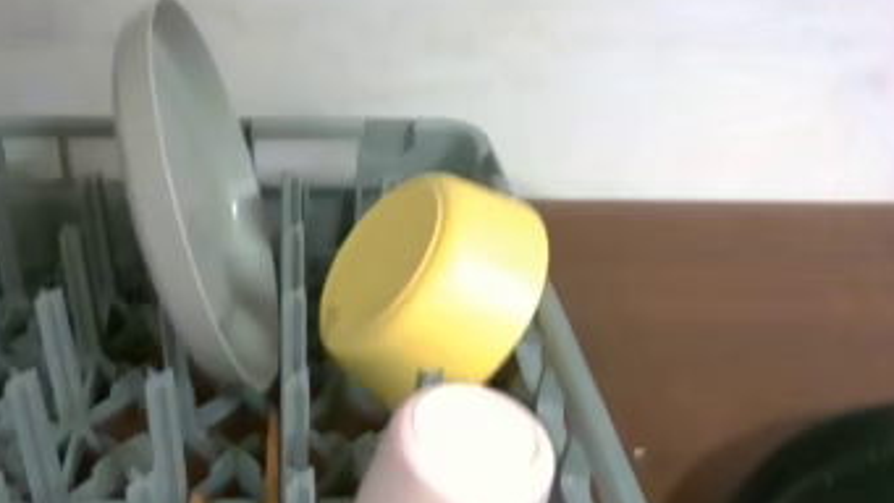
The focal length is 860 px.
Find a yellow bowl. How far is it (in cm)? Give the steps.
Position in the image: (439, 265)
Edge pixels: (362, 383), (504, 194)
Size in pixels = √((504 − 362)² + (383 − 194)²) = 236 px
Real size ≈ 10.4 cm
Distance from the camera = focal length × real size ÷ size in pixels = 860 × 10.4 ÷ 236 = 37.9 cm
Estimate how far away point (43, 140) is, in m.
0.50
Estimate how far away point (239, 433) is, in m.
0.42
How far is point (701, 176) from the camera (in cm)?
62.6
